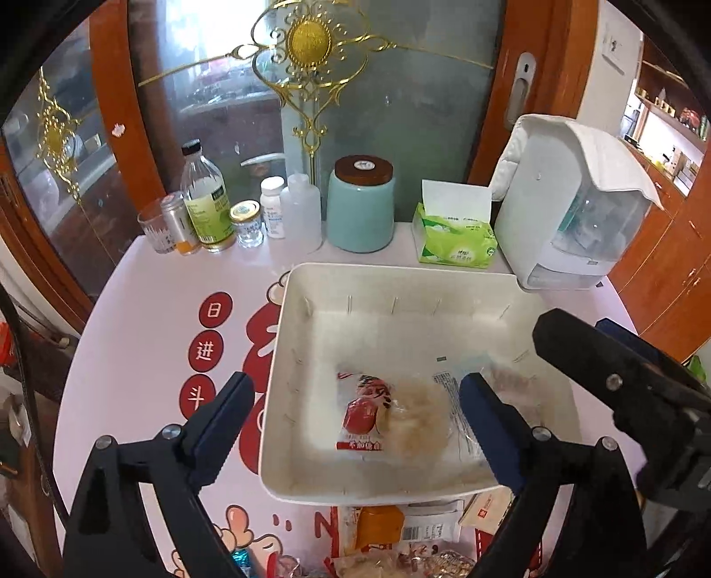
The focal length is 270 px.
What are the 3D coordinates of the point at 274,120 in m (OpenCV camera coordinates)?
(-0.128, -0.291, 0.358)

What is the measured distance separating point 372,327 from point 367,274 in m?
0.078

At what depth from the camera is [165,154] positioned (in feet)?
1.181

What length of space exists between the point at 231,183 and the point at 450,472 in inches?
21.67

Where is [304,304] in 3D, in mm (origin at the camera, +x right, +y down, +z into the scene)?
(-62, 4, 341)

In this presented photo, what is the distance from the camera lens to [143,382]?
285 millimetres

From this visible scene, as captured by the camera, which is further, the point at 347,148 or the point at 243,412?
the point at 347,148

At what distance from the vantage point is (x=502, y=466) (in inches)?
2.57

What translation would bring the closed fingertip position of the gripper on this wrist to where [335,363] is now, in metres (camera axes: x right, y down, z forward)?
(-0.022, 0.040, 0.196)

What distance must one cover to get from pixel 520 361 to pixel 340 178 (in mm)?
357

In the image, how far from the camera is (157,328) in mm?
338

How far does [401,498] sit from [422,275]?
23.7cm

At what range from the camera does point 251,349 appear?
332 millimetres

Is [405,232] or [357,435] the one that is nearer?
[357,435]

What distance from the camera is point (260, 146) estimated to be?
1.287ft

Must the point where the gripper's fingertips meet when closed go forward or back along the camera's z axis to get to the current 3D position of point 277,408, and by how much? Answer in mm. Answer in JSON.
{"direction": "forward", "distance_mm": 96}

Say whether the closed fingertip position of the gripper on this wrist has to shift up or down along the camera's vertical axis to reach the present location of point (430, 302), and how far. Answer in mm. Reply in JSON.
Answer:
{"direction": "up", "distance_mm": 34}

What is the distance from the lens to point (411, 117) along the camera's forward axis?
1.217 ft

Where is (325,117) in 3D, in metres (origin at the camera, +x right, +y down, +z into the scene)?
(-0.044, -0.295, 0.365)

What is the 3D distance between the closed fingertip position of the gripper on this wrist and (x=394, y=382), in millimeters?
152

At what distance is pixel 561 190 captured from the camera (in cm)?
26.9

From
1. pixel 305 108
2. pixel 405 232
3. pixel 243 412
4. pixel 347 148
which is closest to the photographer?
pixel 243 412

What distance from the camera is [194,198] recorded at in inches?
13.87

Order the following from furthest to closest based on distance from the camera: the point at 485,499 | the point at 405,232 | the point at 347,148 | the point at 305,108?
the point at 405,232 > the point at 347,148 > the point at 305,108 > the point at 485,499

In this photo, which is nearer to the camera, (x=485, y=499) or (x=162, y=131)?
(x=485, y=499)

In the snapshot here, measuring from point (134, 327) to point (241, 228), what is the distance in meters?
0.245

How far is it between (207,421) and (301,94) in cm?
43.5
